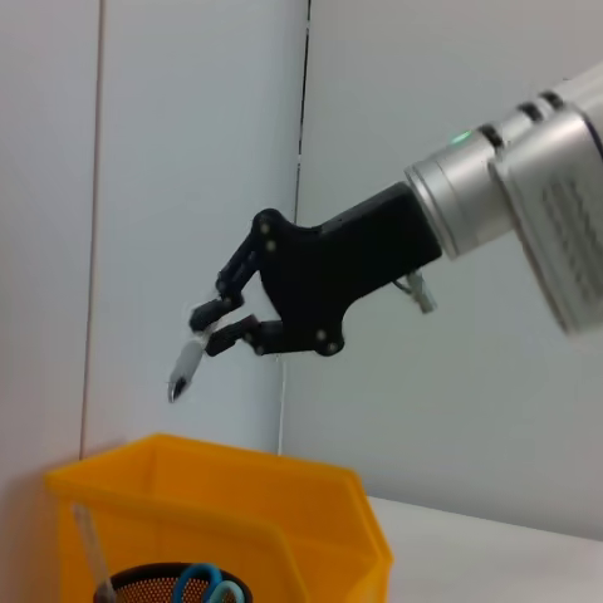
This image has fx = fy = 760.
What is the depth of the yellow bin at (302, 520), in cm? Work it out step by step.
Real size ≈ 22.8 cm
Opposite edges: (59, 518), (374, 518)
Apparent size = 374 − 59 = 315 px
Depth = focal length × real size ÷ apparent size = 760 × 22.8 ÷ 315 = 55.0 cm
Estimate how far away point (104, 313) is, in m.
0.620
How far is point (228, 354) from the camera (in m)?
0.825
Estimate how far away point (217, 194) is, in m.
0.765
